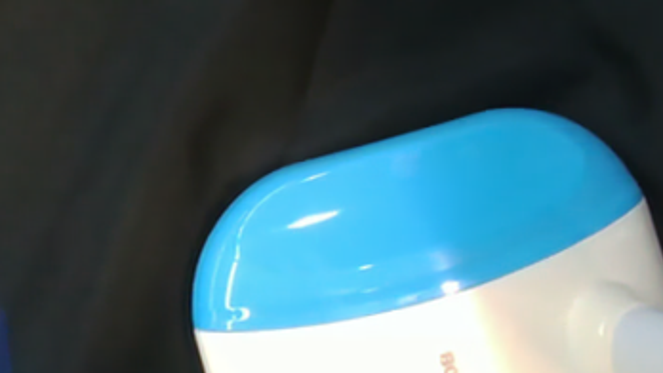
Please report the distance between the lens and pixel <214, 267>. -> 10.6 in
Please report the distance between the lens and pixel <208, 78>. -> 11.1 in
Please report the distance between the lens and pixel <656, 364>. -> 8.8 in
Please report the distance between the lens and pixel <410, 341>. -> 10.3 in
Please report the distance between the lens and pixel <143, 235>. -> 10.9 in
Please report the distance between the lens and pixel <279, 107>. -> 11.3 in
